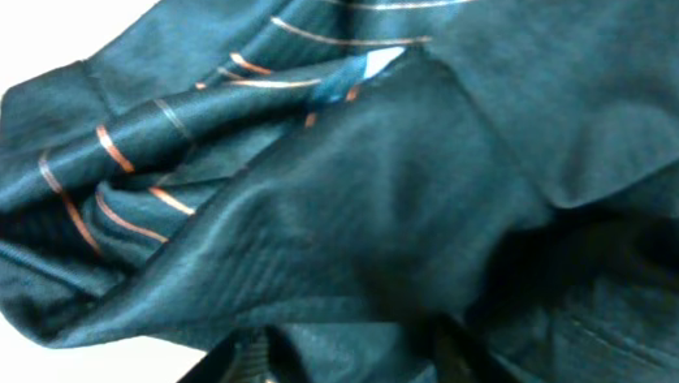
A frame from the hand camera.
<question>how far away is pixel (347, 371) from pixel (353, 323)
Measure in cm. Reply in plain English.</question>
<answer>Pixel (347, 371) lies at a distance from pixel (353, 323) of about 1.2 cm.</answer>
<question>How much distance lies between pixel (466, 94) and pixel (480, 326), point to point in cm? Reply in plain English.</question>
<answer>In the real scene, pixel (466, 94) and pixel (480, 326) are separated by 5.3 cm, point to point.</answer>
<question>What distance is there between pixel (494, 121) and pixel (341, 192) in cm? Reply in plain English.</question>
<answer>As the crow flies, pixel (494, 121) to pixel (341, 192) is 3.7 cm.</answer>
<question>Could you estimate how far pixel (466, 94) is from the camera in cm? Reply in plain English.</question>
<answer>Pixel (466, 94) is at a depth of 9.2 cm.</answer>
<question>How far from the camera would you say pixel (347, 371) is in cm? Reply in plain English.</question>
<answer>Seen from the camera, pixel (347, 371) lies at a depth of 10.0 cm.</answer>
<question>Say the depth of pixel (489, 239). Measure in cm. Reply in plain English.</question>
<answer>Along the camera's viewing axis, pixel (489, 239) is 9.6 cm out.</answer>
